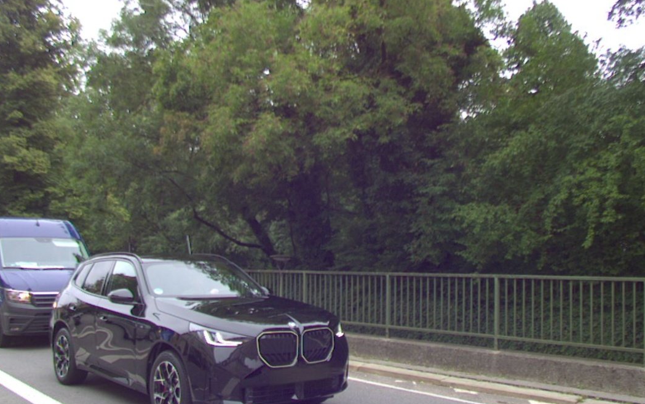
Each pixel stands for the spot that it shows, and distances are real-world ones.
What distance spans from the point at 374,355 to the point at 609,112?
6.88 m

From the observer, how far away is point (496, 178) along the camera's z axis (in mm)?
14579

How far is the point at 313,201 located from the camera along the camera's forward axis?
2083 centimetres

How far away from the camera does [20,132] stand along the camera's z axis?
33912 mm

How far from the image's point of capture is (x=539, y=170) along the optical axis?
14437mm

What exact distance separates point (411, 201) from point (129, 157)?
10.2 metres

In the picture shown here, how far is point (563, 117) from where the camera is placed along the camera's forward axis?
490 inches

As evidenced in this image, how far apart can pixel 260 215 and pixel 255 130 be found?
10384mm

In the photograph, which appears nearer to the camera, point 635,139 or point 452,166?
point 635,139

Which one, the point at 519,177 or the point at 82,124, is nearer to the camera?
the point at 519,177

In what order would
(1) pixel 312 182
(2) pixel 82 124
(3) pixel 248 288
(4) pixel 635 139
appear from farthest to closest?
(2) pixel 82 124 → (1) pixel 312 182 → (4) pixel 635 139 → (3) pixel 248 288

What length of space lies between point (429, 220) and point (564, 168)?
322 centimetres

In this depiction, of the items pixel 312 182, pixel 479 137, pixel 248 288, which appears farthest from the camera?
pixel 312 182

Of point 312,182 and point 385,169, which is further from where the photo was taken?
point 312,182

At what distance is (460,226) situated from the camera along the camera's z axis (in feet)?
48.5

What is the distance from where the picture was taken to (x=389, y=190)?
16287mm

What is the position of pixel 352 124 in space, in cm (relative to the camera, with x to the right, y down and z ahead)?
(60, -150, 1259)

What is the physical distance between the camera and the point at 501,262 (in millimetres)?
14676

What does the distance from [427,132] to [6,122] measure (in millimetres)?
26241

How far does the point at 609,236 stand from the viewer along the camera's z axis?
43.5ft

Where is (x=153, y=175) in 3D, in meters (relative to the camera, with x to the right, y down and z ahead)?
(-5.98, -0.88, 21.66)

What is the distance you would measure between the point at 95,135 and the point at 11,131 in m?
14.3

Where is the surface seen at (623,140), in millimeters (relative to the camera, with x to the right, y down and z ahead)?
(6495, -1260, 13618)
